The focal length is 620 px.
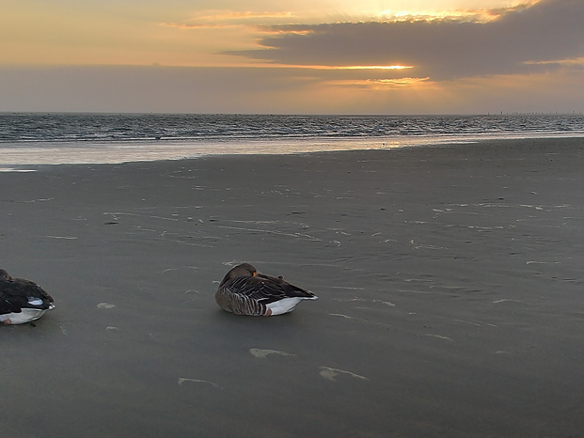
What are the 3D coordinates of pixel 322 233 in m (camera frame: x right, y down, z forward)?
(0.46, 0.21, 9.27)

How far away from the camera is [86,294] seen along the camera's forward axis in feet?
21.0

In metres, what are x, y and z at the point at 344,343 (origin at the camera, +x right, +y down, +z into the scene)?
(0.43, 1.01, 5.03)

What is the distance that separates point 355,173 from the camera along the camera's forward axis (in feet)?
57.6

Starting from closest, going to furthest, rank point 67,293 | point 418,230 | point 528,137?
point 67,293 < point 418,230 < point 528,137

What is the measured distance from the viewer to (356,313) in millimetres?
5753

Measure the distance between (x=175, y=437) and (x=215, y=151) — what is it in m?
23.8

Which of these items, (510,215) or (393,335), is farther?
(510,215)

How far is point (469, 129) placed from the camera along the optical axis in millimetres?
58485

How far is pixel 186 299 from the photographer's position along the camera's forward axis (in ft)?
20.6

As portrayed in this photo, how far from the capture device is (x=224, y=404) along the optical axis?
4.05m

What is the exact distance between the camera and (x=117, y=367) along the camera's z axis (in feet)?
15.3

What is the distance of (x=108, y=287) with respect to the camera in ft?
21.8

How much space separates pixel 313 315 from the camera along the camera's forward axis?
227 inches

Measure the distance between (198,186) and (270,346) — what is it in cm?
997

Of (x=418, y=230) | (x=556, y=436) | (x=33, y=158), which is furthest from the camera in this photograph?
(x=33, y=158)

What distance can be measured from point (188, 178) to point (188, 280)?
972 centimetres

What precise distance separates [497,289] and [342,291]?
1.61m

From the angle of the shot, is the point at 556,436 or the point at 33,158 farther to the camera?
the point at 33,158

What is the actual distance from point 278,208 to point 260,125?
179ft

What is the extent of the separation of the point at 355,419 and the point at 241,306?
2.10 m

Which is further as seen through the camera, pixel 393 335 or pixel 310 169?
pixel 310 169

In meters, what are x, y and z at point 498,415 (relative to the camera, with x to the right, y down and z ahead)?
(1.27, 1.20, 3.77)
